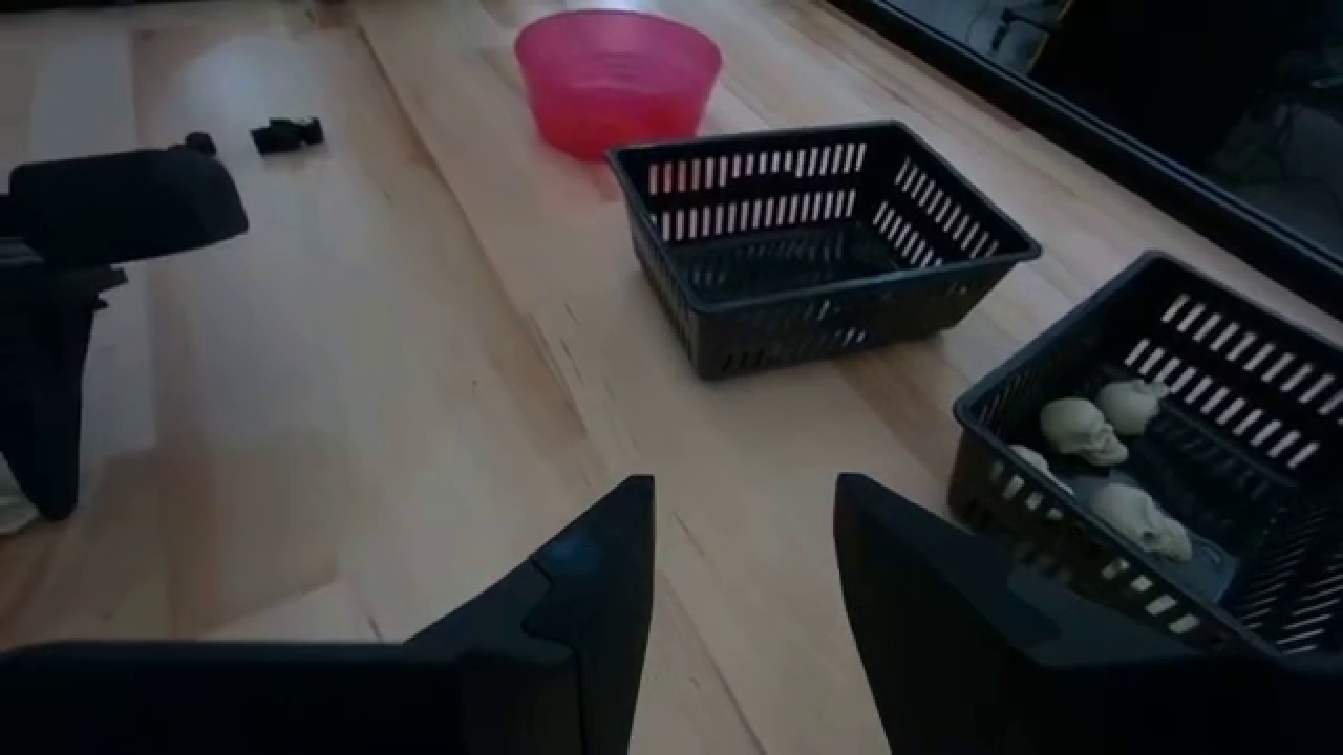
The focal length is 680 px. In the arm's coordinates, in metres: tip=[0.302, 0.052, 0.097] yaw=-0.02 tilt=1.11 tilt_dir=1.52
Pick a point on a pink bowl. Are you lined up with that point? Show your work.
Pink bowl: at (620, 76)
Spot straight below the gripper: (683, 719)
Offset right in the picture: about -0.044 m
Offset up in the picture: about 0.380 m
Picture right, in the arm's axes = (cos(yaw), sin(yaw)) = (cos(-0.02), sin(-0.02)) = (1.000, -0.020)
Picture up, in the arm's axes = (-sin(yaw), cos(yaw)) = (0.020, 1.000)
Move = offset right * picture right + offset up * picture up = -0.044 * (1.000, -0.020) + 0.380 * (0.020, 1.000) = (-0.036, 0.381) m
Goal = tip + move = (0.302, 0.052) + (-0.036, 0.381) = (0.266, 0.433) m
Distance to move = sqrt((-0.036)^2 + 0.381^2) = 0.383 m
Lined up (within 0.02 m)? 0.383 >= 0.02, so no
